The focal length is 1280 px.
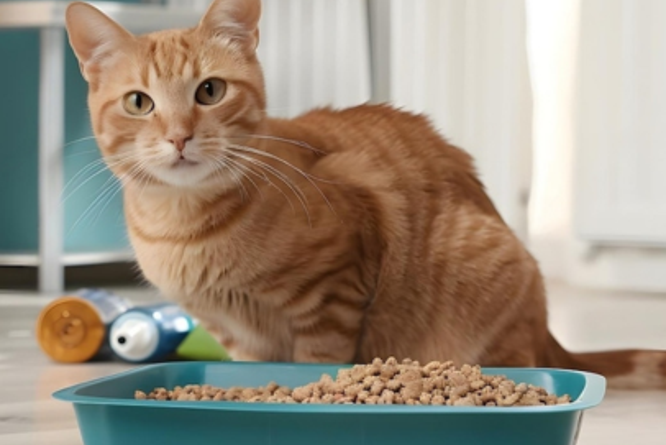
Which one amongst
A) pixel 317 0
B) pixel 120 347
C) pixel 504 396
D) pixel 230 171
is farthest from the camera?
pixel 317 0

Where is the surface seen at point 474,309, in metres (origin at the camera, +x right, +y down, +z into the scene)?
(0.16, 0.10, 1.42)

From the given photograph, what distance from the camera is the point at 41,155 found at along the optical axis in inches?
108

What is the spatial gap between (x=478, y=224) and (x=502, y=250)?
0.04 meters

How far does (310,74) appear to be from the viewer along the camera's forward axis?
10.9ft

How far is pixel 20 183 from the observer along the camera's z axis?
3.21 metres

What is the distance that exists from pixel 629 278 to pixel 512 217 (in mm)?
310

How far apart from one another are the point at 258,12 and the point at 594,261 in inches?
74.5

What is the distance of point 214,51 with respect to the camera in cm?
131

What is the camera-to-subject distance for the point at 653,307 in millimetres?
2598

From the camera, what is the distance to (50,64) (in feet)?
8.97

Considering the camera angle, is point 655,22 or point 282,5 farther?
point 282,5

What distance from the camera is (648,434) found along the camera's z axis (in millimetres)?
1312

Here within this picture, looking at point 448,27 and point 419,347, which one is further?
point 448,27

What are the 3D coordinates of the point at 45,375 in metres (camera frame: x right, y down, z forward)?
(-0.38, 0.20, 1.69)

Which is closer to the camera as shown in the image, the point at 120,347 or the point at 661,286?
the point at 120,347

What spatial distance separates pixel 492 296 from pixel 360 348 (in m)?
0.16

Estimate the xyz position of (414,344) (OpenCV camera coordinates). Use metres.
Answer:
(0.09, 0.13, 1.42)

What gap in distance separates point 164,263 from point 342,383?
0.32 meters

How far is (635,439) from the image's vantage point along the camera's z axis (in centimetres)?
129

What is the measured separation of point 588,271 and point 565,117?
38 cm

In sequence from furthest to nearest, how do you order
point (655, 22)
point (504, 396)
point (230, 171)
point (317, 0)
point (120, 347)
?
point (317, 0), point (655, 22), point (120, 347), point (230, 171), point (504, 396)

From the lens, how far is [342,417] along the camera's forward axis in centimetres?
98
